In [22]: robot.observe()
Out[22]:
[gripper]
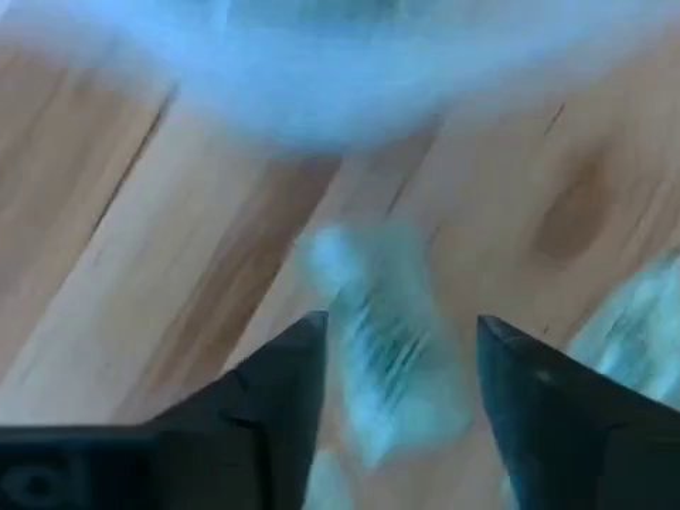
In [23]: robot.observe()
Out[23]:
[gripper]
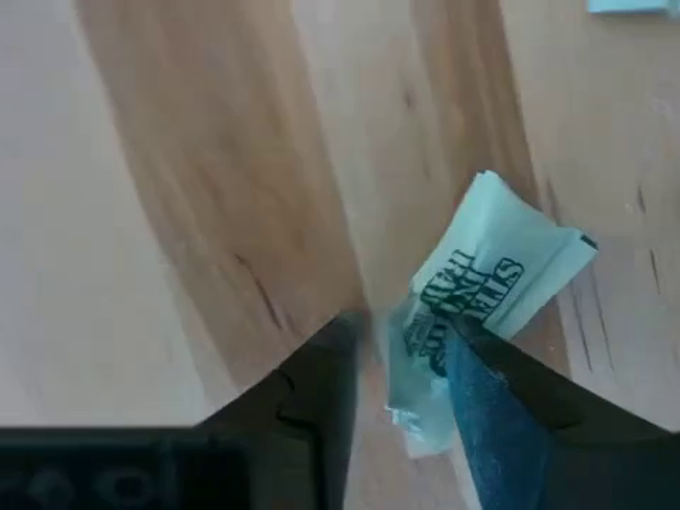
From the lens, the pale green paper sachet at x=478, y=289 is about 3.9in away.
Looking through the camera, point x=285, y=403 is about 2.5in away.
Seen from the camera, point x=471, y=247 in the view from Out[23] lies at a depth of 3.8in.
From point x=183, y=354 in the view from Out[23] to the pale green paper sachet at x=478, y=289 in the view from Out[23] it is 2.7in.
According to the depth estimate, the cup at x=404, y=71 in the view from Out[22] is 4.9in from the camera.
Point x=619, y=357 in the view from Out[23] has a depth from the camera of 4.1in.
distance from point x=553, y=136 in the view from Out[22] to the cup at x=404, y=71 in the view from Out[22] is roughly 1.8in
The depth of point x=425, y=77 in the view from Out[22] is 4.9in.
